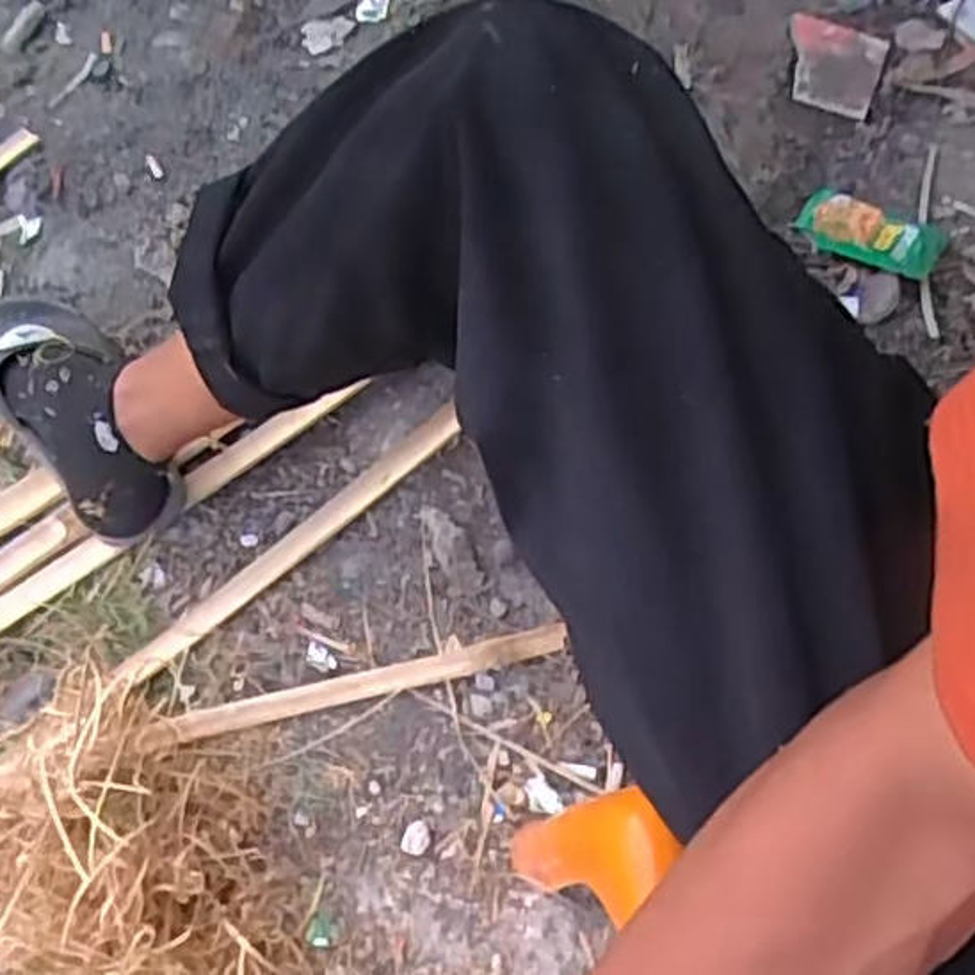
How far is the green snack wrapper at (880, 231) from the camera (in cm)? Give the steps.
Endpoints: (799, 212), (937, 261)
True span ~ 13.0 cm
Apparent span = sqrt((937 - 799)**2 + (261 - 212)**2) = 146 px
Focal length ~ 1050 px
Distance from the camera = focal length * true span / apparent span = 1050 * 13.0 / 146 = 93.5 cm
